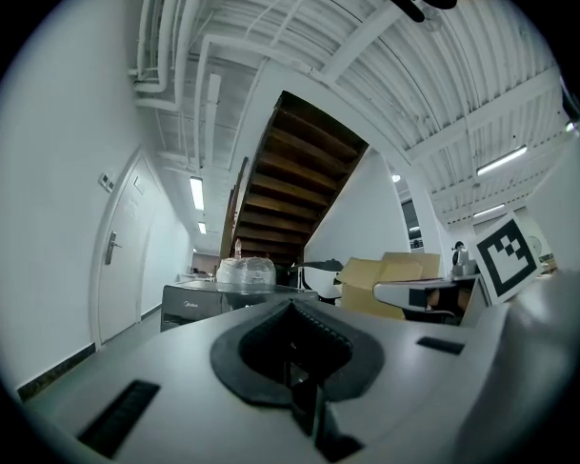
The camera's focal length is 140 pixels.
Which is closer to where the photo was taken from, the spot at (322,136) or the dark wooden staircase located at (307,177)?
the spot at (322,136)
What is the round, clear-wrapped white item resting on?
A dark grey box-like appliance
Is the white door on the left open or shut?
Shut
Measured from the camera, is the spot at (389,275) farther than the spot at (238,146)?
no
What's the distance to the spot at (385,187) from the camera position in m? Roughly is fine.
about 1.5 metres
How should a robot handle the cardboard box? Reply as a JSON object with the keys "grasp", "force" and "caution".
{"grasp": "pinch a side wall or support it from below", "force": "gentle to moderate", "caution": "avoid lifting by the loose flaps, which can bend or tear"}
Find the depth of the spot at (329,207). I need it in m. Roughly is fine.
about 2.1 metres
